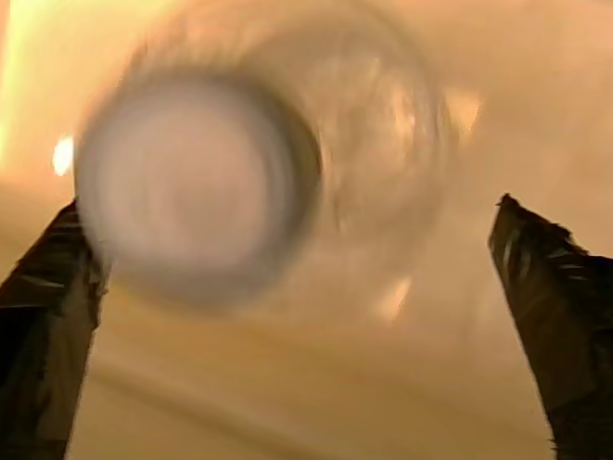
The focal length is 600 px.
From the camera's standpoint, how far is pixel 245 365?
0.827ft

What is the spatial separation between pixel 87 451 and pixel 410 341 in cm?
14.5

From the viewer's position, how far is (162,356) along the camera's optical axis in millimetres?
241

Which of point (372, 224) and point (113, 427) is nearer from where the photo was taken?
point (113, 427)

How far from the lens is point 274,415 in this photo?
0.227 m

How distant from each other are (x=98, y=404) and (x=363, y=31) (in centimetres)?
17.6

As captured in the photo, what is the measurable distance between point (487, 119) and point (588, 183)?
4.6 cm

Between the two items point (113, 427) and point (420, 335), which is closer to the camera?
point (113, 427)

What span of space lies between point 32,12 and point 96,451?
194 mm

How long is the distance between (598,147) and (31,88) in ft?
0.801

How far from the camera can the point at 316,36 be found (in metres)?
0.250

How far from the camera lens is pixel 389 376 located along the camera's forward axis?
0.272 m

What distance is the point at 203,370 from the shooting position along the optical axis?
0.241 m

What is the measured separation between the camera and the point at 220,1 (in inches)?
10.17

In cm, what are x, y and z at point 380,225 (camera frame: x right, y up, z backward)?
(3.1, 0.2, -26.2)

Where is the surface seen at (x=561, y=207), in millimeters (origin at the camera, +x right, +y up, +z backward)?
(100, 9, -248)

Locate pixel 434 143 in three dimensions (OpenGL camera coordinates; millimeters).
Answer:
(51, 35, -252)

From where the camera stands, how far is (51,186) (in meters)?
0.280

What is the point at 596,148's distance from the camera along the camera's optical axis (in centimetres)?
24.1

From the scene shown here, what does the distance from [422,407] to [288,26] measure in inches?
6.73

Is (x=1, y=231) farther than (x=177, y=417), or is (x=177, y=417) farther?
(x=1, y=231)
